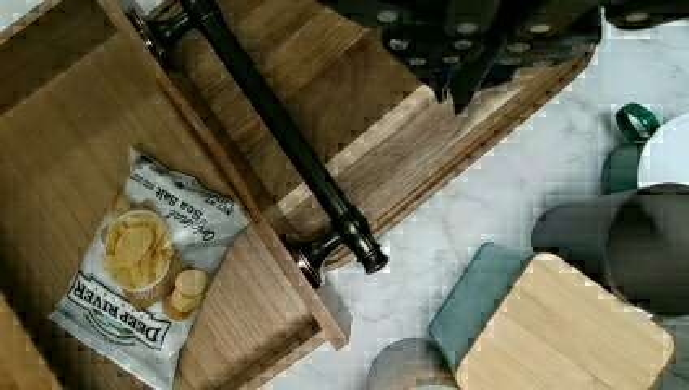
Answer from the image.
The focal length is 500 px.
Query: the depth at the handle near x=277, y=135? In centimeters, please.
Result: The camera is 42.7 cm from the handle near x=277, y=135.
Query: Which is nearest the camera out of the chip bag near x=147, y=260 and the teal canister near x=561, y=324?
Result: The teal canister is the nearer one.
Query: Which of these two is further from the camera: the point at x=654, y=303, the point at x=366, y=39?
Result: The point at x=366, y=39.
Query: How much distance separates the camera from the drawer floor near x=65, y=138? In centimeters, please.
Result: It's 48.3 cm away.
